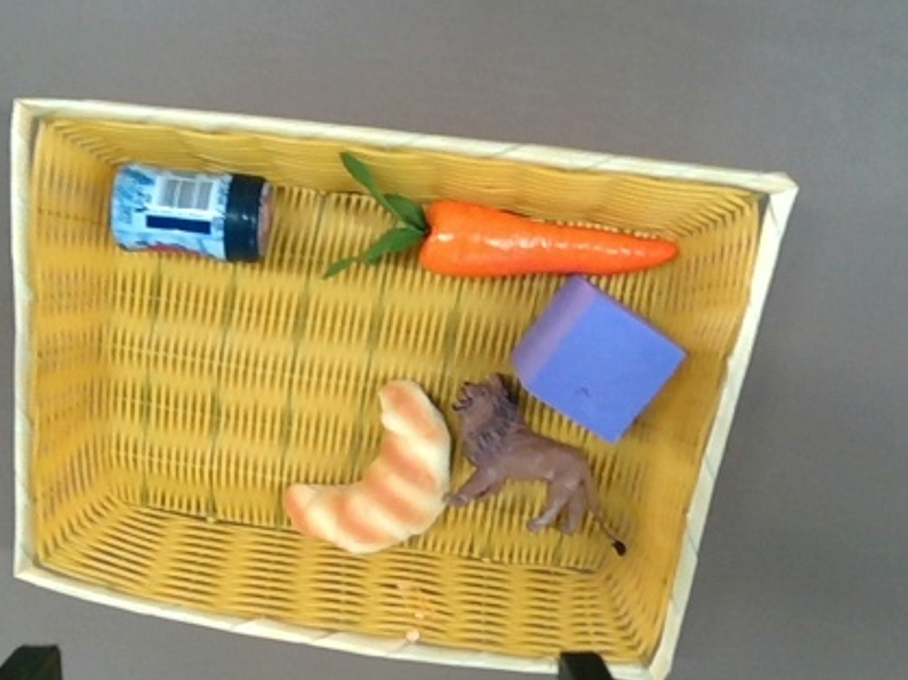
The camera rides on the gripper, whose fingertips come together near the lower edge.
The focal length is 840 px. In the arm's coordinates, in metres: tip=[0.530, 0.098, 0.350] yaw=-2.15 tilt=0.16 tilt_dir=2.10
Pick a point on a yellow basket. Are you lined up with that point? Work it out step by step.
Yellow basket: at (187, 387)
Where the gripper would land: (393, 313)
Gap right in the image ≈ -0.127 m
Gap up in the image ≈ -0.047 m
Image right, in the arm's axes = (cos(yaw), sin(yaw)) = (cos(-2.15), sin(-2.15)) = (-0.547, -0.837)
Image up, in the arm's axes = (-sin(yaw), cos(yaw)) = (0.837, -0.547)
Move = gap right × image right + gap up × image up = -0.127 × (-0.547, -0.837) + (-0.047) × (0.837, -0.547) = (0.030, 0.132) m
Target = tip + move = (0.530, 0.098) + (0.030, 0.132) = (0.560, 0.230) m
Length of the move = √(0.030² + 0.132²) = 0.135 m
Lined up (within 0.02 m)? 0.135 ≥ 0.02, so no
